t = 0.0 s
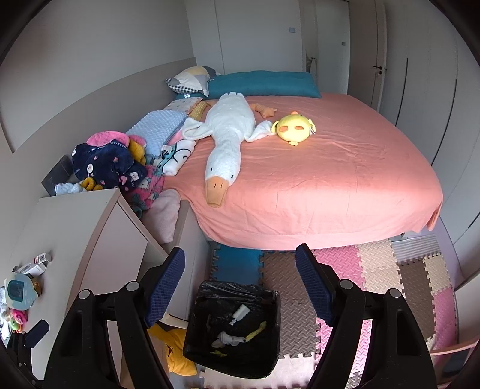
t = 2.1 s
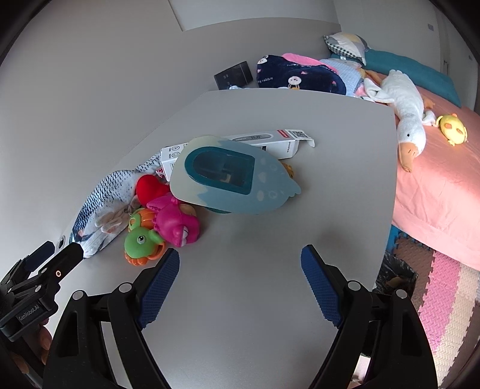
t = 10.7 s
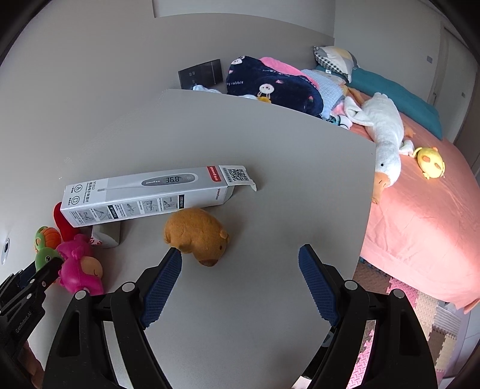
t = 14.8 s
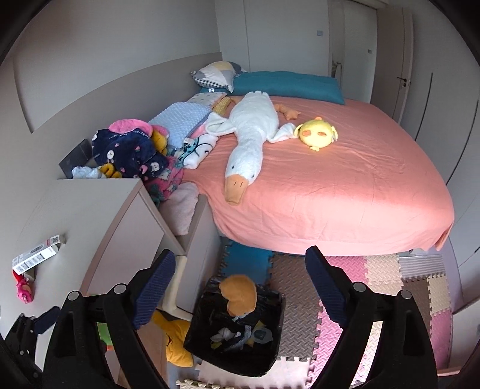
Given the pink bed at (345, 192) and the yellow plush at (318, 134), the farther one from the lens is the yellow plush.
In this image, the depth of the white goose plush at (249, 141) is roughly 0.754 meters.
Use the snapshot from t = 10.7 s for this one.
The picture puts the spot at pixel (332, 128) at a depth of 0.241 meters.
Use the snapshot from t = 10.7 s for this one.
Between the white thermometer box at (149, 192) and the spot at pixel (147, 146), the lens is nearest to the white thermometer box at (149, 192).
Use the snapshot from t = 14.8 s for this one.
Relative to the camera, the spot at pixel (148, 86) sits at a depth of 0.884 meters.
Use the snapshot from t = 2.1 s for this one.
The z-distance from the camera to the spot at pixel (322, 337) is 0.094 meters.
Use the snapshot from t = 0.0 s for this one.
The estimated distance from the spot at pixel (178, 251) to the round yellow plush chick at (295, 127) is 0.885 meters.
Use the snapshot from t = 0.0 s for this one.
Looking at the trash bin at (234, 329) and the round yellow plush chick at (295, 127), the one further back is the round yellow plush chick.
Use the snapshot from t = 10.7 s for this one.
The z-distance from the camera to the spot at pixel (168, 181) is 0.133 meters.
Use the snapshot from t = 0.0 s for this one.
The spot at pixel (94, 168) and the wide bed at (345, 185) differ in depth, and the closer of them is the spot at pixel (94, 168).
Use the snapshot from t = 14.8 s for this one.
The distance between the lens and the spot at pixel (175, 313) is 0.481 meters.
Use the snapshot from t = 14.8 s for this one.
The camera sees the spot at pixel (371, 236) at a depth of 0.727 meters.
